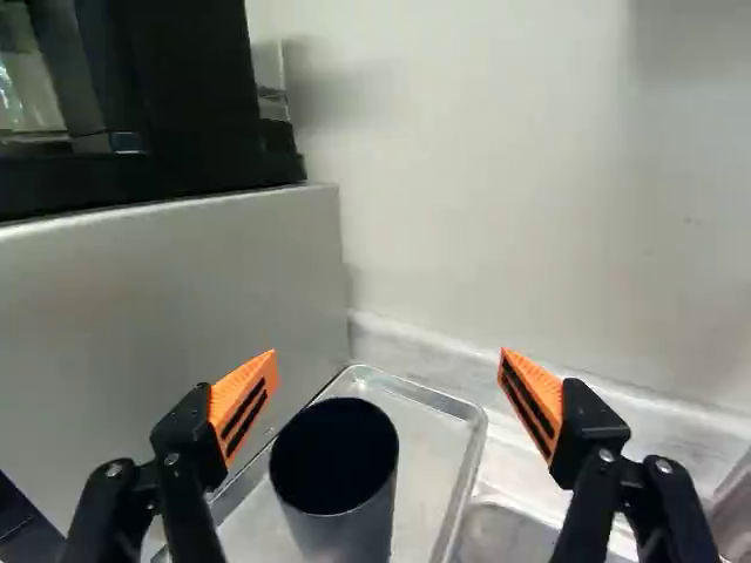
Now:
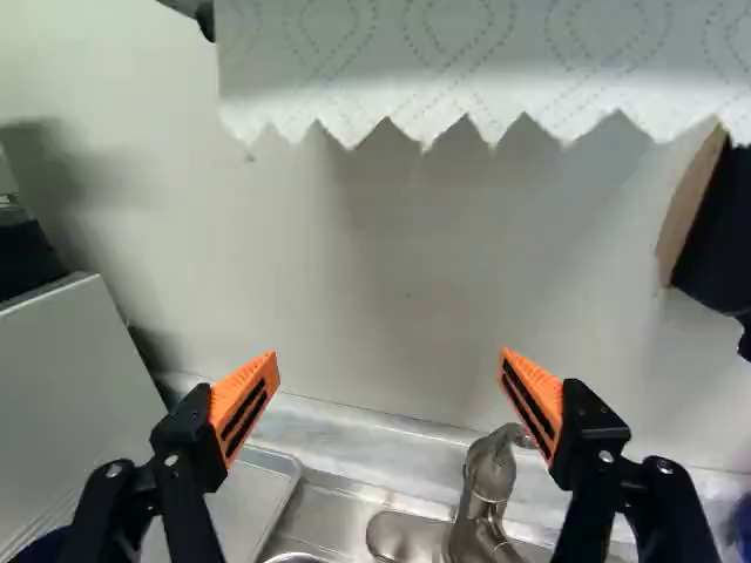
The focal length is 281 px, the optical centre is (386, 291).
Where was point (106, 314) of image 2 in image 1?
[334, 225]
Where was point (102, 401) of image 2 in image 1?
[317, 308]
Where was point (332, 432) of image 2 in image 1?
hidden
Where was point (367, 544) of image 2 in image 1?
hidden
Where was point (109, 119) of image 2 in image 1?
[368, 33]
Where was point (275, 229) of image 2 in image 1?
[527, 141]
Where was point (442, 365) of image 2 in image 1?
[705, 314]
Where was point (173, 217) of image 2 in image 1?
[404, 136]
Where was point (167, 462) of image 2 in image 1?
on the gripper
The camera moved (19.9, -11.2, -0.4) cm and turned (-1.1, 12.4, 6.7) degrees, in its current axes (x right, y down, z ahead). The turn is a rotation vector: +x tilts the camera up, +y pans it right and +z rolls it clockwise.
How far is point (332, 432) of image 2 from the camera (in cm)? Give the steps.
In image 1: hidden, so can't triangulate
Estimated depth ≈ 43.3 cm
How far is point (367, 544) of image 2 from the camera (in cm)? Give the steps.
In image 1: hidden, so can't triangulate
Estimated depth ≈ 35.5 cm
